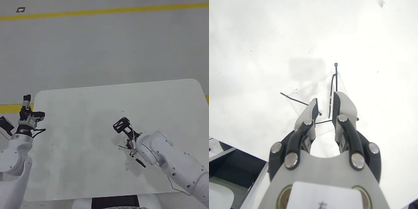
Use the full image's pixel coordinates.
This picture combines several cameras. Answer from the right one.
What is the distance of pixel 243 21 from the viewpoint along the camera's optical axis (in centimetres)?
15.3

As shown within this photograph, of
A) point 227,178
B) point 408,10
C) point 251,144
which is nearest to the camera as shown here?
point 408,10

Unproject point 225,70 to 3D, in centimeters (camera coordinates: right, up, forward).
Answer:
(-16.0, 6.4, 18.5)

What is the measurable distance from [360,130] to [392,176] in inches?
7.96

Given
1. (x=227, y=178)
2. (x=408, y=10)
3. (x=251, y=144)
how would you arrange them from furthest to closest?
(x=227, y=178) → (x=251, y=144) → (x=408, y=10)

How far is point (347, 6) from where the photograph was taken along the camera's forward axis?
0.417 feet

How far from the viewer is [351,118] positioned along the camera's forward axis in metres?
0.087

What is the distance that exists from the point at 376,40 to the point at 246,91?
0.887ft

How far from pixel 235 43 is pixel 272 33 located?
67 millimetres

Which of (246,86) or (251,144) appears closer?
(246,86)

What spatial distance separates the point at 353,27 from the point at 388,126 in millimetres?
228

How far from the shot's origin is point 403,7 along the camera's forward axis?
0.115 metres

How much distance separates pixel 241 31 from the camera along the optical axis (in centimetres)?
15.9

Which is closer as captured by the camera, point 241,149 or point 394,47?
point 394,47

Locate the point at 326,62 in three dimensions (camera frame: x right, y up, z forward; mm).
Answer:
(26, 81, 161)

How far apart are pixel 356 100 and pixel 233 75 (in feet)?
0.816

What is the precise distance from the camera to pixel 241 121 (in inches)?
8.86

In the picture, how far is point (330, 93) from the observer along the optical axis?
0.182m

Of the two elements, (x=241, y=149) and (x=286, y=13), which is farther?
(x=241, y=149)

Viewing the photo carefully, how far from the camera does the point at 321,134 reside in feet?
0.719

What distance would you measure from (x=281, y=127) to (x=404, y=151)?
1.079ft

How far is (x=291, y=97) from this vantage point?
0.632 ft

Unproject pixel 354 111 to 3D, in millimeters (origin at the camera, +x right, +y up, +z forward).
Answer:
(44, -7, 90)
